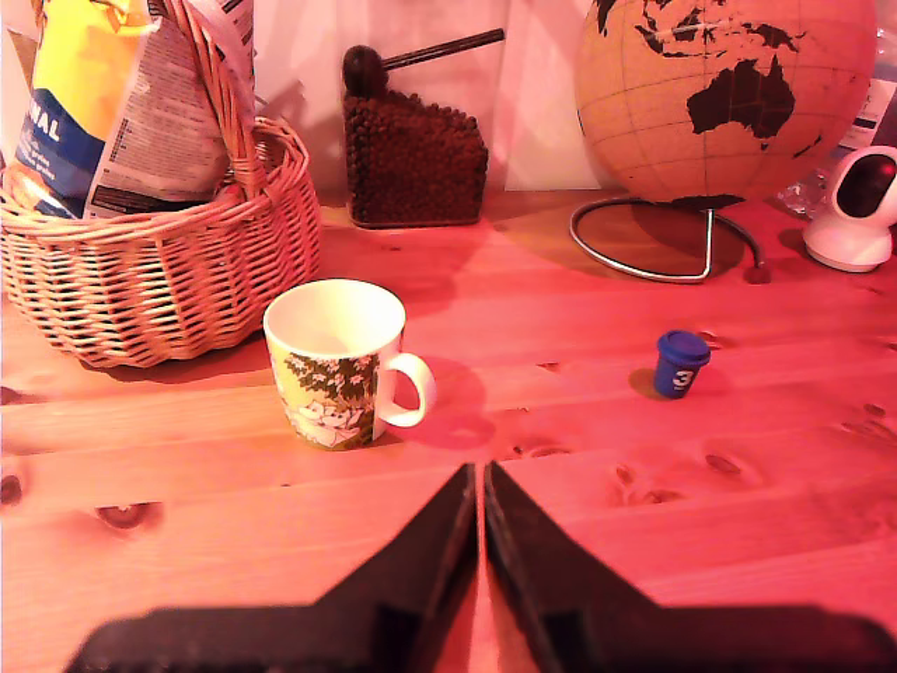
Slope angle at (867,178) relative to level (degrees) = 79°
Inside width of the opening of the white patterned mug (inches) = 3 inches
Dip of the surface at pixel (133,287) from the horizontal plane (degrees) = 88°
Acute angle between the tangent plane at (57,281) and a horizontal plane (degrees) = 88°
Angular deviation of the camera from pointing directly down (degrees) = 54°
